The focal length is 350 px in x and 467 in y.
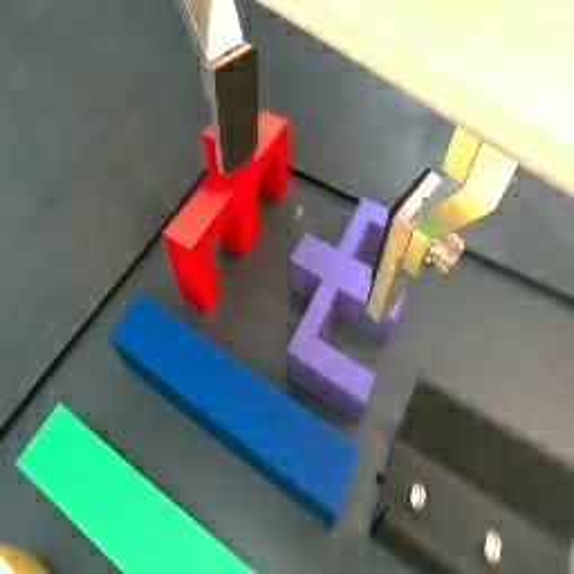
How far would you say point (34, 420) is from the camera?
0.928 feet

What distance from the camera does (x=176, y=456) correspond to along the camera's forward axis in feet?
0.884

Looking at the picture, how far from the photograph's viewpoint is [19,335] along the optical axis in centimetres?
28.3

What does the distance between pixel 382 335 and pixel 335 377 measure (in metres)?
0.067

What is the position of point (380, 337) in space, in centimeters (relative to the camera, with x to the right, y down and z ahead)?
(8.9, 3.2, 31.2)

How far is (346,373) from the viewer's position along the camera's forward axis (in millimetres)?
268

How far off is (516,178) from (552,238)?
0.174 feet

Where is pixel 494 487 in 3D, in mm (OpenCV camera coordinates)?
(151, 105, 246)

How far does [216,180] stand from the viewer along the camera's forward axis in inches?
12.26

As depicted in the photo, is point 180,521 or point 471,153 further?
point 180,521

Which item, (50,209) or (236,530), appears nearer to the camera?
(236,530)

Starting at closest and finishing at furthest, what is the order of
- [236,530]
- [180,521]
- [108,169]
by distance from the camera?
1. [180,521]
2. [236,530]
3. [108,169]

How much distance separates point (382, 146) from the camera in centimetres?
37.5

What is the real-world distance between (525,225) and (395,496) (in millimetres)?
230

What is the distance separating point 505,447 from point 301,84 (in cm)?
33.2

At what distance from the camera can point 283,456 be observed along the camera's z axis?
0.233 m

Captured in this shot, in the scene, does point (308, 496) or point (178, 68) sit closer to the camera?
point (308, 496)

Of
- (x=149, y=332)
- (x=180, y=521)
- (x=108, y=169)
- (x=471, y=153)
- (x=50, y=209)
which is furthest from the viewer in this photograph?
(x=108, y=169)

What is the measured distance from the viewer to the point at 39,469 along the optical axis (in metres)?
0.230

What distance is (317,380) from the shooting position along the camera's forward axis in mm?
277

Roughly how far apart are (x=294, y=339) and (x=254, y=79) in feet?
0.514

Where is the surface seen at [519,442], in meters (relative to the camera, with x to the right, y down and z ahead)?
(0.163, 0.078, 0.237)

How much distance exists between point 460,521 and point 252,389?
0.529 feet
